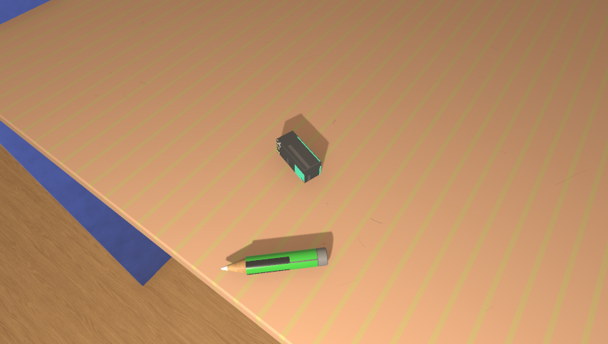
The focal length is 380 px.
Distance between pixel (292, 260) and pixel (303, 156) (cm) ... 11.8 centimeters
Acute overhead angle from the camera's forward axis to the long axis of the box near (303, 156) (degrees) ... 36°
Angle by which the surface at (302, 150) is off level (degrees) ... 0°
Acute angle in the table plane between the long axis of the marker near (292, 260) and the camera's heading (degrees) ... 82°
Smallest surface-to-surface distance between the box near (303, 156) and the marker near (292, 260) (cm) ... 8.3 centimeters
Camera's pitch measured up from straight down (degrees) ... 36°
